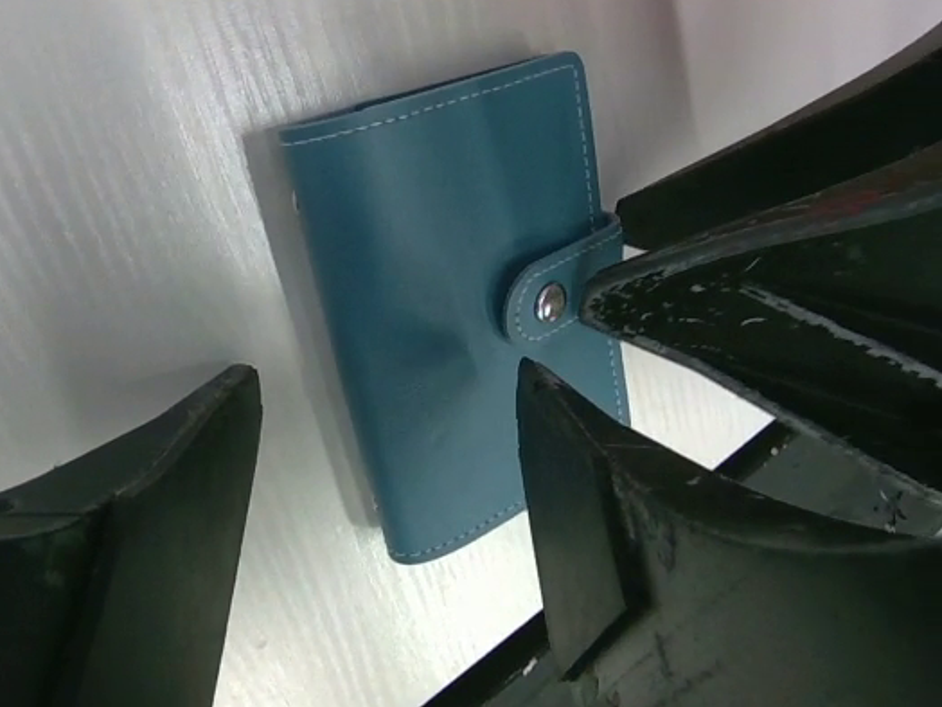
Query: Could you work out how far sideways the hand has to go to line up with the card holder at (455,227)?
Result: right 15 mm
Query: How far ahead, along the approach direction, is the small metal snap at (552,297) from the gripper fingers?
Result: ~23 mm
Query: Estimate how much forward motion is left before the fingertips draw level with the card holder at (455,227).
Result: ~26 mm
Query: For the small metal snap at (552,297), what's the left/right correction for the gripper?
Result: right 39 mm
